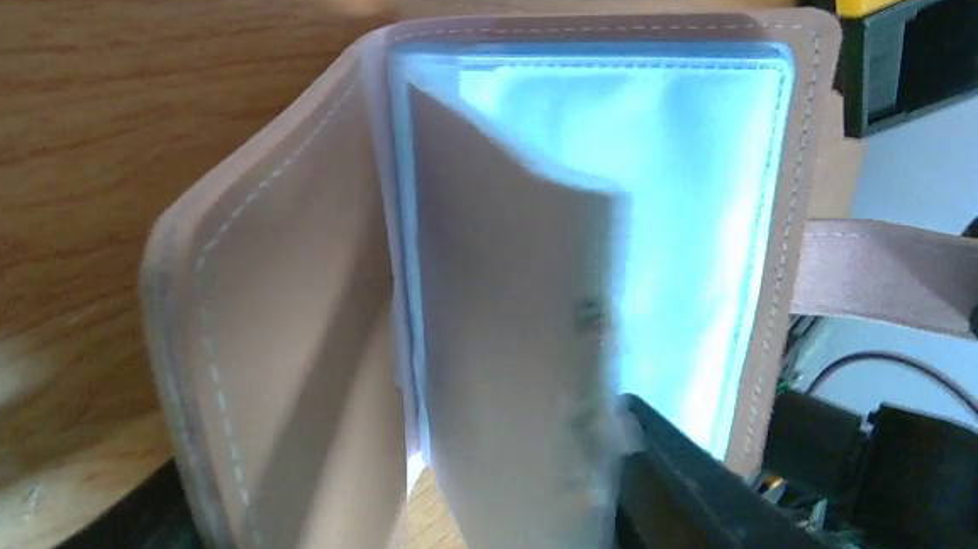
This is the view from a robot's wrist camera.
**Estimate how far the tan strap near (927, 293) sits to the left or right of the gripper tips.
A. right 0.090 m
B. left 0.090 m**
A

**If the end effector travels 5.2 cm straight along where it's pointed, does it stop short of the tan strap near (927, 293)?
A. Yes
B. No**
B

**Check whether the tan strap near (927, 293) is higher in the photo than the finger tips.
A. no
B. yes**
B

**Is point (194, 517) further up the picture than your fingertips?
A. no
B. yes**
A

